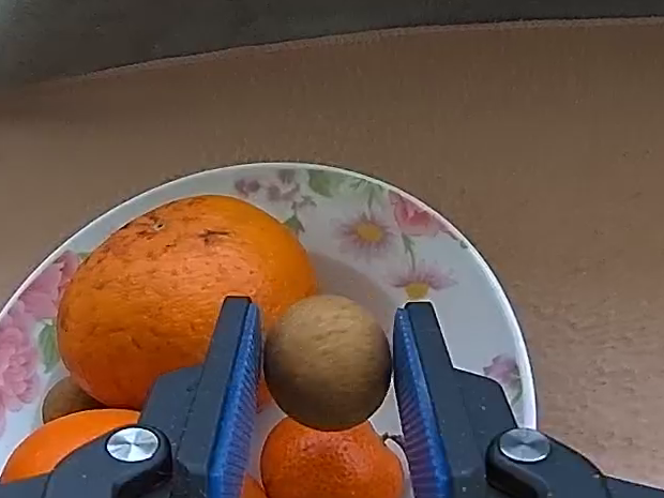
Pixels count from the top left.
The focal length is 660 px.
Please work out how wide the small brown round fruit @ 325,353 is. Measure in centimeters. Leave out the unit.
2.4
